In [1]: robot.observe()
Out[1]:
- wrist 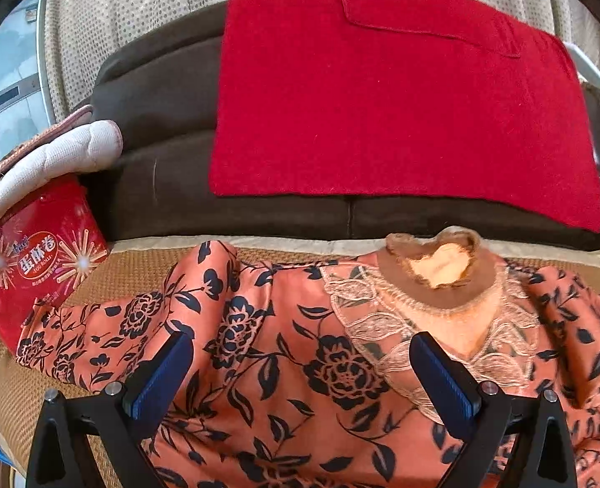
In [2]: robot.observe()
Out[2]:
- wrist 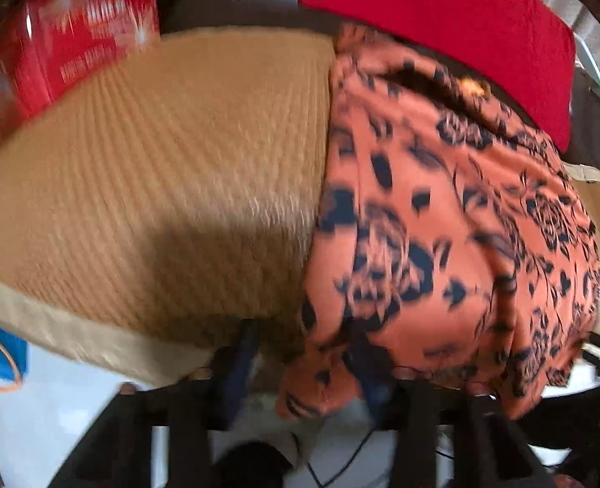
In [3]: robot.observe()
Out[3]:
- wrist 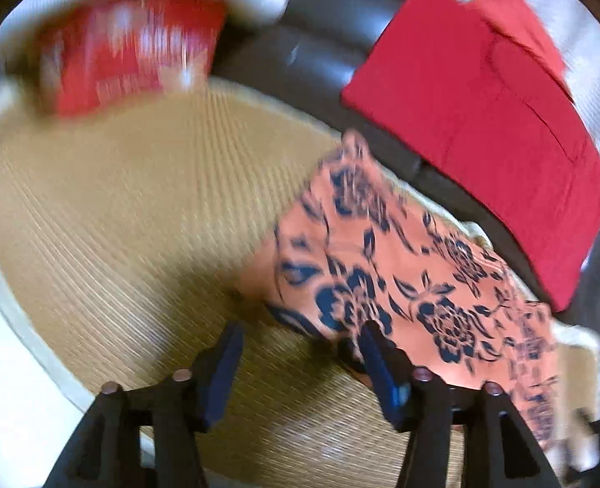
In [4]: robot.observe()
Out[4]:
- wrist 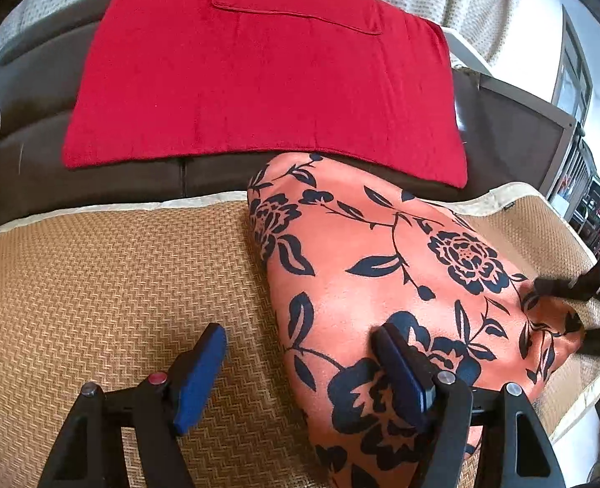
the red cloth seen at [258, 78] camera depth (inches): 14
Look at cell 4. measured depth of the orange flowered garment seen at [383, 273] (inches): 5
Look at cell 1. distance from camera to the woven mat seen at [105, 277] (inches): 13
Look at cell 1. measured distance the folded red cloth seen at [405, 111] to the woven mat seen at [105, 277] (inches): 21
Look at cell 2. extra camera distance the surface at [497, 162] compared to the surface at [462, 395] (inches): 6
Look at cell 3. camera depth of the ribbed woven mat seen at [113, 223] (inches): 7
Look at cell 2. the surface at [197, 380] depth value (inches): 3
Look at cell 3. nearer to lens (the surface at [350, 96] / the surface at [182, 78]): surface at [182, 78]
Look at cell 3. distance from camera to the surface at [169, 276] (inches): 7
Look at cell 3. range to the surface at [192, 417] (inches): 2
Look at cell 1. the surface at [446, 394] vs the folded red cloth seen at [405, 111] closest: surface at [446, 394]
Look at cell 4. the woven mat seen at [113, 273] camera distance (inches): 8
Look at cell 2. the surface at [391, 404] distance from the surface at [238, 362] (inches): 2
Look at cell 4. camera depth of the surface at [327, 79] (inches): 15
